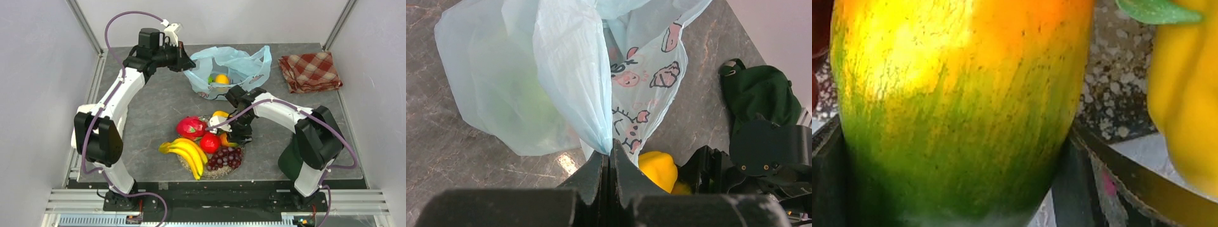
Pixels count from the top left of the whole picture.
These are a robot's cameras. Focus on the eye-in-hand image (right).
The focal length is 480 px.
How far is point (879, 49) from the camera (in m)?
0.101
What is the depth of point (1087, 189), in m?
0.095
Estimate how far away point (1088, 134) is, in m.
0.120
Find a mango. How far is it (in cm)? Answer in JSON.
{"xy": [963, 70], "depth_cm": 9.8}
